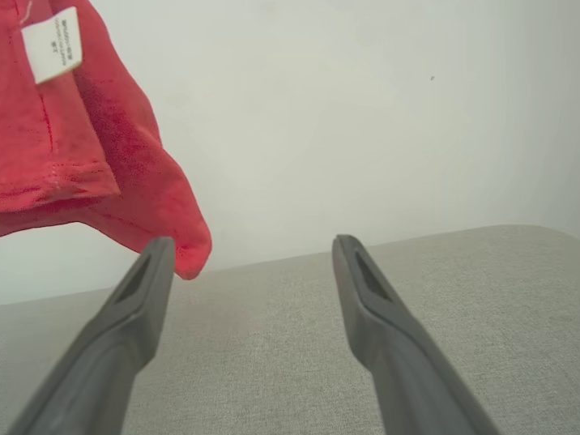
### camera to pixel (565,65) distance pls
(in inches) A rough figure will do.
about 25 inches

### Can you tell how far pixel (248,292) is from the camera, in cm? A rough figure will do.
about 46 centimeters

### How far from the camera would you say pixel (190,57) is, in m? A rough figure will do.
about 0.63 meters

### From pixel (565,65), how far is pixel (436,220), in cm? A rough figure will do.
about 31 centimeters

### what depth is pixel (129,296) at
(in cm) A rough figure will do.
about 9 centimeters

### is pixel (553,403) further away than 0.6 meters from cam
nope

